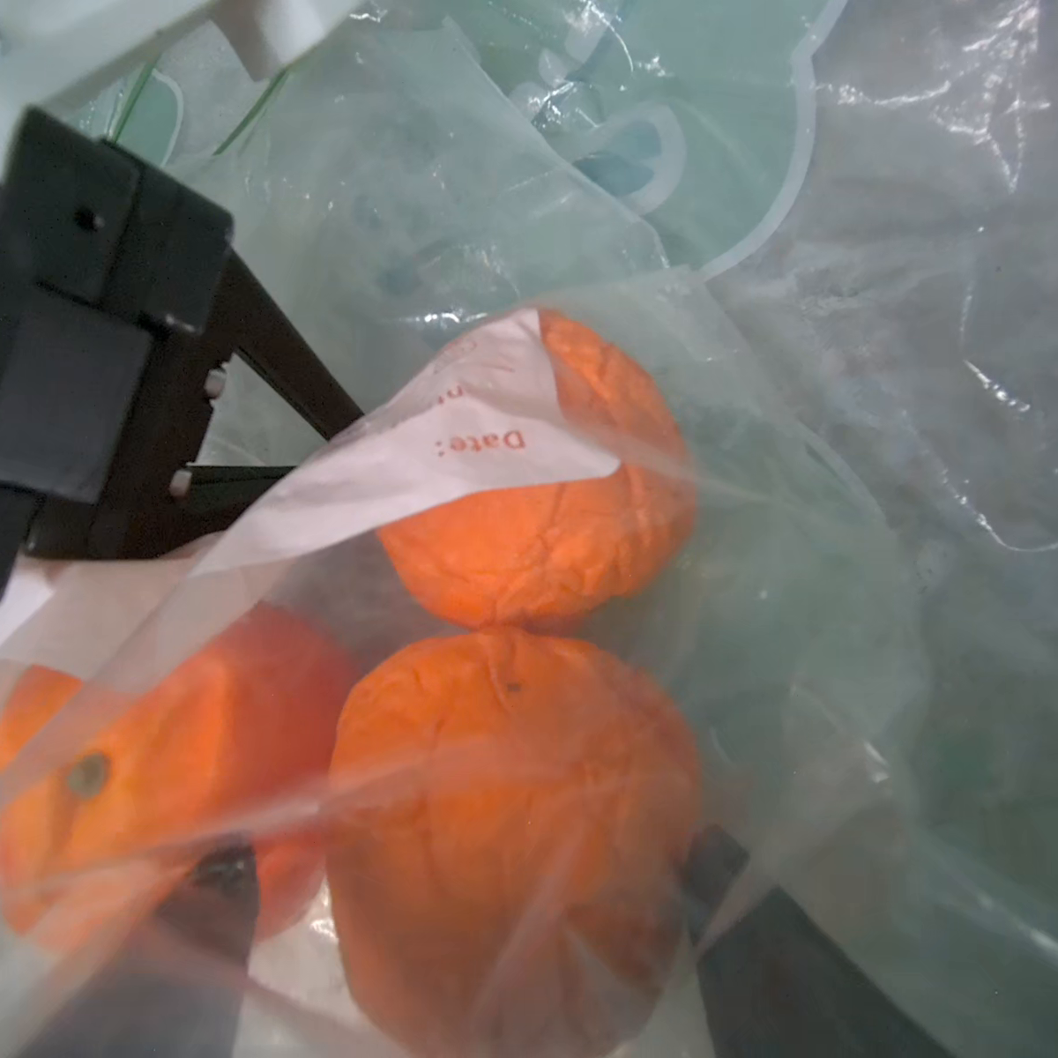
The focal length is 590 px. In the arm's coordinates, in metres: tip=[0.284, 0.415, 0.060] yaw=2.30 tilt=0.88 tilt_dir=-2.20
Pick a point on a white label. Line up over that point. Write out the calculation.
White label: at (473, 431)
Spot straight below the gripper: (512, 836)
Offset right in the image ≈ 0.006 m (measured parallel to the ground, though from here the point appears left of the landing spot)
Offset up in the image ≈ 0.064 m
Image right, in the arm's axes = (cos(yaw), sin(yaw)) = (cos(2.30), sin(2.30)) = (-0.666, 0.746)
Image up, in the arm's axes = (-sin(yaw), cos(yaw)) = (-0.746, -0.666)
Move = offset right × image right + offset up × image up = 0.006 × (-0.666, 0.746) + 0.064 × (-0.746, -0.666) = (-0.052, -0.038) m
Target = tip + move = (0.284, 0.415) + (-0.052, -0.038) = (0.232, 0.377) m
Length of the move = √((-0.052)² + (-0.038)²) = 0.064 m
Already lined up (within 0.02 m)? 0.064 ≥ 0.02, so no
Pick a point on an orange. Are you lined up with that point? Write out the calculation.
Orange: at (514, 556)
Spot straight below the gripper: (512, 836)
Offset right in the image ≈ 0.011 m
Offset up in the image ≈ 0.045 m
Image right, in the arm's axes = (cos(yaw), sin(yaw)) = (cos(2.30), sin(2.30)) = (-0.666, 0.746)
Image up, in the arm's axes = (-sin(yaw), cos(yaw)) = (-0.746, -0.666)
Move = offset right × image right + offset up × image up = 0.011 × (-0.666, 0.746) + 0.045 × (-0.746, -0.666) = (-0.041, -0.022) m
Target = tip + move = (0.284, 0.415) + (-0.041, -0.022) = (0.243, 0.393) m
Length of the move = √((-0.041)² + (-0.022)²) = 0.047 m
Lined up (within 0.02 m)? 0.047 ≥ 0.02, so no
